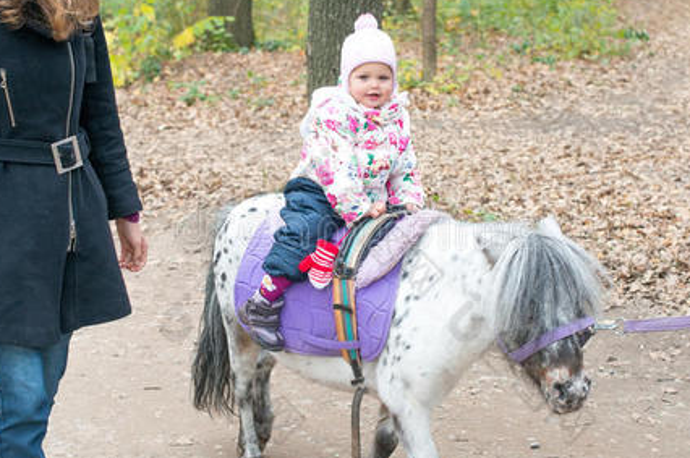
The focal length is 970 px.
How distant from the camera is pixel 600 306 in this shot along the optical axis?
11.5 ft

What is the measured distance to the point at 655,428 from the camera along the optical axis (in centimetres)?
539

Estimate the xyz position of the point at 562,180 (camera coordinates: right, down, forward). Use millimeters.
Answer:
(2155, -481, 9551)

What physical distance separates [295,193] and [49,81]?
120cm

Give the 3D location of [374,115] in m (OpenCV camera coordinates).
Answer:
(0.13, -0.48, 4.14)

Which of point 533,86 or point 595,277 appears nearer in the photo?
point 595,277

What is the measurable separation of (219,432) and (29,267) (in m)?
2.04

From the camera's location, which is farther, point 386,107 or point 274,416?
point 274,416

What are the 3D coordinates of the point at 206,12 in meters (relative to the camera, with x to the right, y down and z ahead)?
(-2.40, -3.77, 16.85)

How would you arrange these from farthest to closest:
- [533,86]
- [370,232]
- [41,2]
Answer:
[533,86] → [370,232] → [41,2]

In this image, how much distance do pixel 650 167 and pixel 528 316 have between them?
23.3 ft

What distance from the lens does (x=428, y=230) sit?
4.04 metres

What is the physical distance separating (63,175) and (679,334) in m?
4.44

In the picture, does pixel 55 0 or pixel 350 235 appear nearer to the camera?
pixel 55 0

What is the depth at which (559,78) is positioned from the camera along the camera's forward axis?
14.8 metres

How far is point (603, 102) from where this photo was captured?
13.6 meters

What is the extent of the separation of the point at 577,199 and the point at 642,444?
3.94 m

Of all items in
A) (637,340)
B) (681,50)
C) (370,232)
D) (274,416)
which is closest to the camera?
(370,232)

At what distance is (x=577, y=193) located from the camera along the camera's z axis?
9.04 metres

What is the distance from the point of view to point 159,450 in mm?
5087

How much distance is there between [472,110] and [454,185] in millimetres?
3793

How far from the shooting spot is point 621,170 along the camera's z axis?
9.86m

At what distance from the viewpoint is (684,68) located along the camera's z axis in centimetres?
1601
